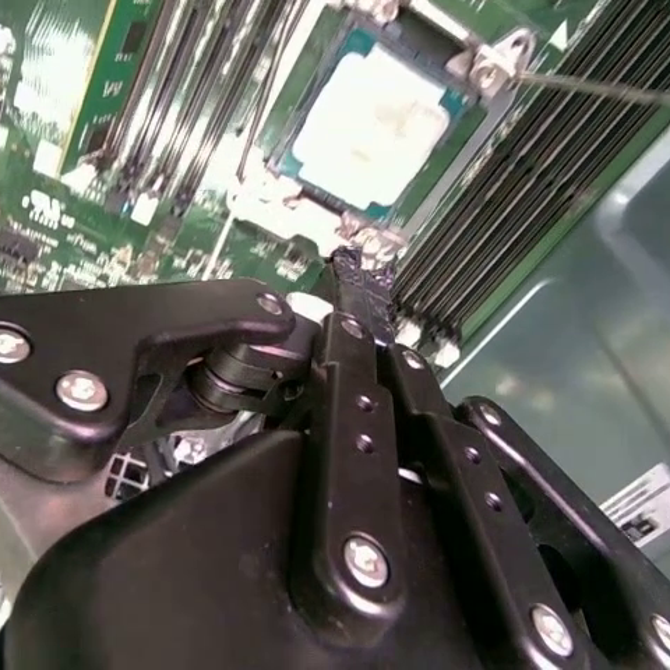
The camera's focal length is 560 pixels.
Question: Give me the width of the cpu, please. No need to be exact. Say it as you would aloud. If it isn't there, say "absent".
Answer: Four centimetres.

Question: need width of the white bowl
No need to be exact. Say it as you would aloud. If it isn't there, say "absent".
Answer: absent

